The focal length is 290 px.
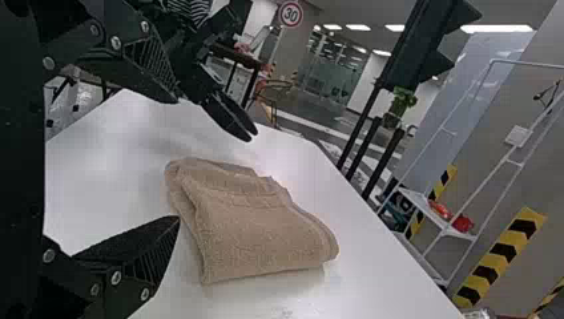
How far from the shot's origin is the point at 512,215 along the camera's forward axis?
5.850 feet

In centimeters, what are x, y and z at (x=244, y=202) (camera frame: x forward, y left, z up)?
(39.1, 5.7, -6.0)

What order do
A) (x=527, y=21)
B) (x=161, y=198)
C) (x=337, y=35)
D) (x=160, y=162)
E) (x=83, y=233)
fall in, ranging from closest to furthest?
(x=83, y=233), (x=161, y=198), (x=160, y=162), (x=527, y=21), (x=337, y=35)

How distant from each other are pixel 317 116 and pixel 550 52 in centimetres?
452.5

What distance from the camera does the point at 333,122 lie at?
6326 mm

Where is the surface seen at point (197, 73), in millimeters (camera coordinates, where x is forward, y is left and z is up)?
(492, 152, 144)

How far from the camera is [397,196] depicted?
2.73 m

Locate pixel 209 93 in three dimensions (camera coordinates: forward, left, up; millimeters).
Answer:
(508, 135, 114)

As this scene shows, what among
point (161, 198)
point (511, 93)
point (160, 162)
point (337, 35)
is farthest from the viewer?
point (337, 35)

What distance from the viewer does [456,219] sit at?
191.3 cm

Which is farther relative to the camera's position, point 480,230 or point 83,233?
point 480,230

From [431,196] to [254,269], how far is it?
2.42 meters

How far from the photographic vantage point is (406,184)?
8.287ft

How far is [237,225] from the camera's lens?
1.027ft

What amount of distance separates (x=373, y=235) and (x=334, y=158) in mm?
3645

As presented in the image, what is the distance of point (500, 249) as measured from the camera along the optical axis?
1.80 metres

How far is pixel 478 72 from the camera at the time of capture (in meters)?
2.31

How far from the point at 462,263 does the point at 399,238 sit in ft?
1.64

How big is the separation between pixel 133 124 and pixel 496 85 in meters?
2.48

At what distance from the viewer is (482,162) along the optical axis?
2058 mm

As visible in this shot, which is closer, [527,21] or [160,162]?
[160,162]

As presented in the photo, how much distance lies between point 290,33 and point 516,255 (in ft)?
15.91
